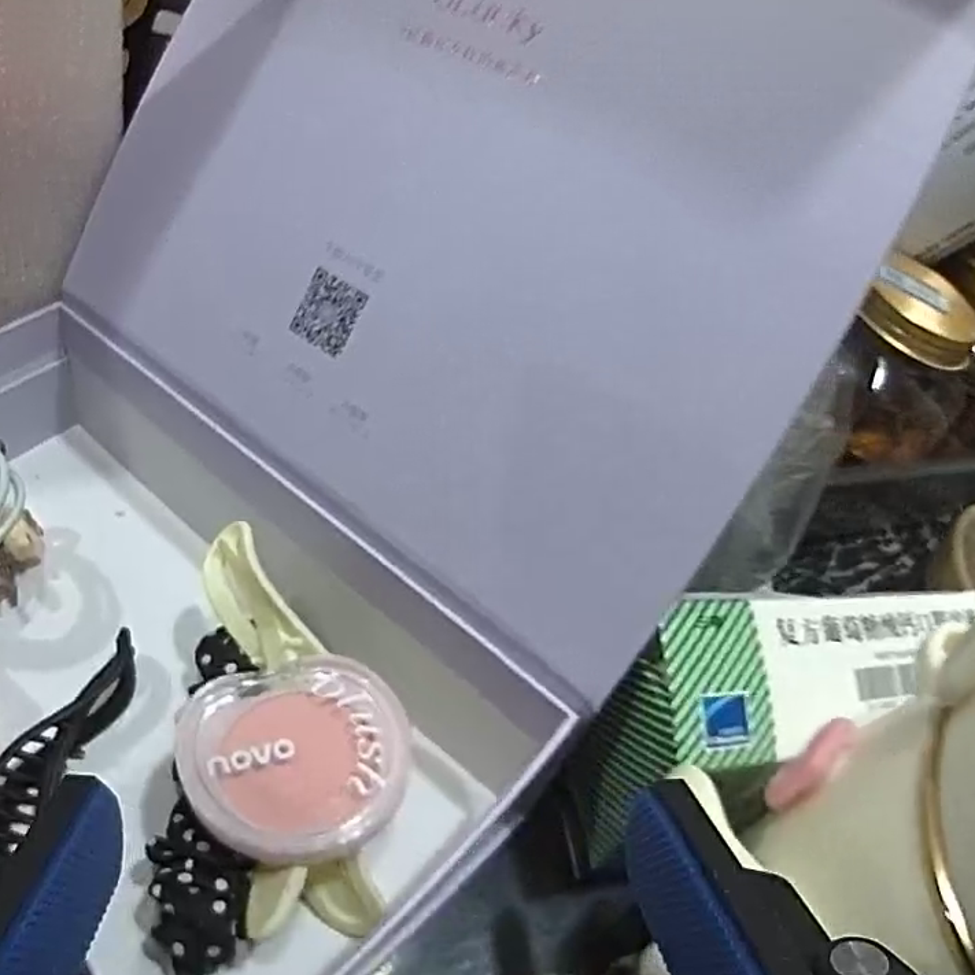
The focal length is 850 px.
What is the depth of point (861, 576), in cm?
31.6
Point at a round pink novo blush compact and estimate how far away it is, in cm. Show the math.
Position in the image: (296, 757)
Edges: (184, 788), (409, 738)
Apparent size = sqrt((409 - 184)**2 + (788 - 738)**2) = 230 px
True size ~ 5.4 cm
Distance from the camera = focal length * true size / apparent size = 850 * 5.4 / 230 = 20.0 cm
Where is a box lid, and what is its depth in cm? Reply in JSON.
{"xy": [517, 169], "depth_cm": 18.1}
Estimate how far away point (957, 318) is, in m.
0.252
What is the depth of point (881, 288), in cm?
25.2
